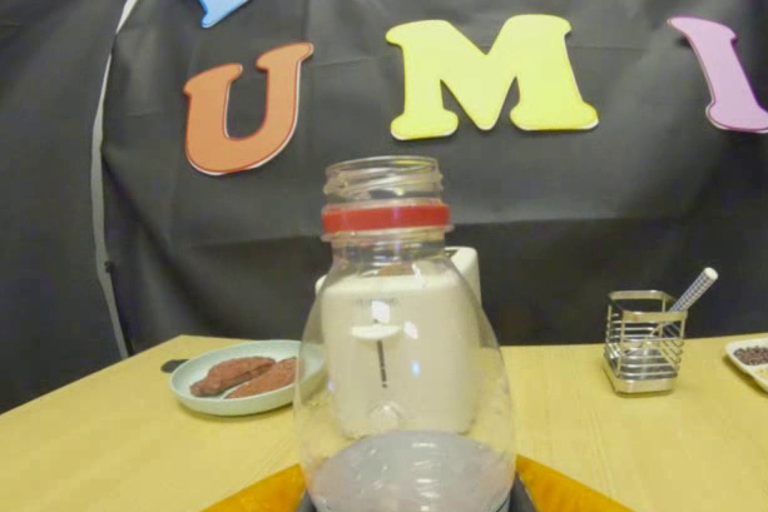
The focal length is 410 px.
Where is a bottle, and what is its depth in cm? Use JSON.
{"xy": [404, 416], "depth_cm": 9.3}
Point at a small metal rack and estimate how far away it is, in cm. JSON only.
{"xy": [632, 349], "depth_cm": 39.9}
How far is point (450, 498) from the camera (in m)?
0.09
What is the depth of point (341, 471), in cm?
9.5
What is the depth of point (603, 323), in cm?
59.5
